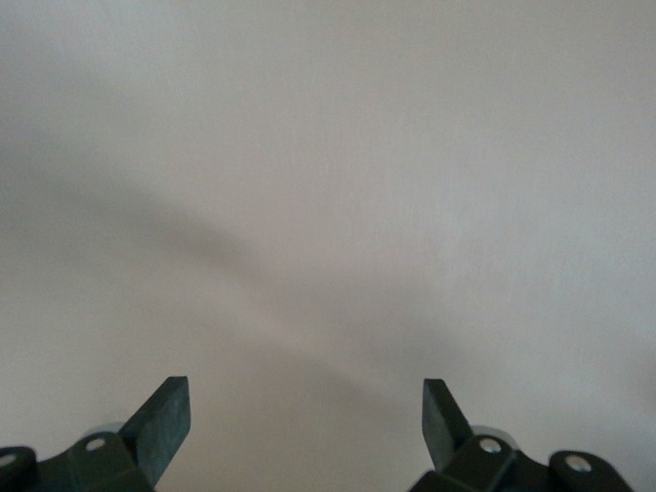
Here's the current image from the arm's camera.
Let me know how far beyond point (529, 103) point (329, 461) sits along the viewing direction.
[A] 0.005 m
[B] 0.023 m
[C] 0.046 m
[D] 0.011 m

C

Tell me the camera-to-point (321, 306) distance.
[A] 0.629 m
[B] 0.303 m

B

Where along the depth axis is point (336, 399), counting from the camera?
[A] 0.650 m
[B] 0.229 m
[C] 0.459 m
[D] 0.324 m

D

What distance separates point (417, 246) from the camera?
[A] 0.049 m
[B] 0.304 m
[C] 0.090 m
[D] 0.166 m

B

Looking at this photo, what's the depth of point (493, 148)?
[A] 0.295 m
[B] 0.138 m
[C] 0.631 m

A

